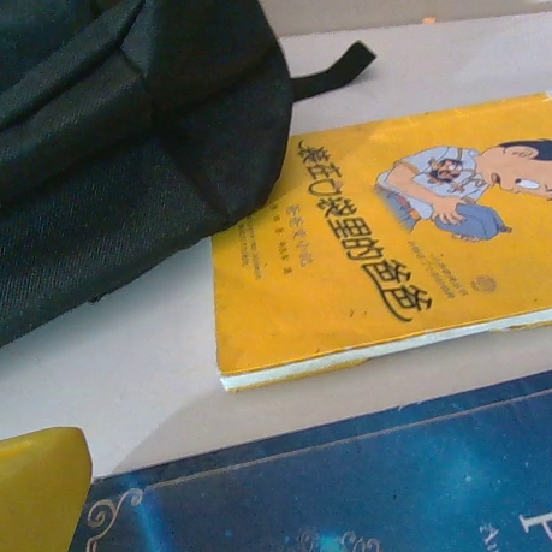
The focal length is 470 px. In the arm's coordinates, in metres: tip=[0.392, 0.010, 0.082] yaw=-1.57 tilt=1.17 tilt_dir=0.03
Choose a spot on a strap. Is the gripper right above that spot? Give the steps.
Strap: at (316, 83)
Spot straight below the gripper: (338, 530)
Offset right in the image ~ -0.008 m
Offset up in the image ~ 0.268 m
Image right, in the arm's axes = (cos(yaw), sin(yaw)) = (cos(-1.57), sin(-1.57)) = (0.001, -1.000)
Image up, in the arm's axes = (-sin(yaw), cos(yaw)) = (1.000, 0.001)
Move = offset right * image right + offset up * image up = -0.008 * (0.001, -1.000) + 0.268 * (1.000, 0.001) = (0.268, 0.008) m
Goal = tip + move = (0.392, 0.010) + (0.268, 0.008) = (0.660, 0.018) m
Length of the move = sqrt(0.268**2 + 0.008**2) = 0.268 m
Lined up (within 0.02 m)? 0.268 >= 0.02, so no
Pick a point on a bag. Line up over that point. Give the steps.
Bag: at (167, 153)
Spot straight below the gripper: (338, 530)
Offset right in the image ~ -0.062 m
Offset up in the image ~ 0.124 m
Image right, in the arm's axes = (cos(yaw), sin(yaw)) = (cos(-1.57), sin(-1.57)) = (0.001, -1.000)
Image up, in the arm's axes = (-sin(yaw), cos(yaw)) = (1.000, 0.001)
Move = offset right * image right + offset up * image up = -0.062 * (0.001, -1.000) + 0.124 * (1.000, 0.001) = (0.124, 0.062) m
Goal = tip + move = (0.392, 0.010) + (0.124, 0.062) = (0.516, 0.072) m
Length of the move = sqrt(0.124**2 + 0.062**2) = 0.139 m
Lined up before moving (within 0.02 m)? 0.139 >= 0.02, so no
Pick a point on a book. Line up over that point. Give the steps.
Book: at (408, 231)
Spot straight below the gripper: (338, 530)
Offset right in the image ~ 0.033 m
Offset up in the image ~ 0.115 m
Image right, in the arm's axes = (cos(yaw), sin(yaw)) = (cos(-1.57), sin(-1.57)) = (0.001, -1.000)
Image up, in the arm's axes = (-sin(yaw), cos(yaw)) = (1.000, 0.001)
Move = offset right * image right + offset up * image up = 0.033 * (0.001, -1.000) + 0.115 * (1.000, 0.001) = (0.115, -0.033) m
Goal = tip + move = (0.392, 0.010) + (0.115, -0.033) = (0.507, -0.023) m
Length of the move = sqrt(0.115**2 + (-0.033)**2) = 0.120 m
Lined up before moving (within 0.02 m)? 0.120 >= 0.02, so no
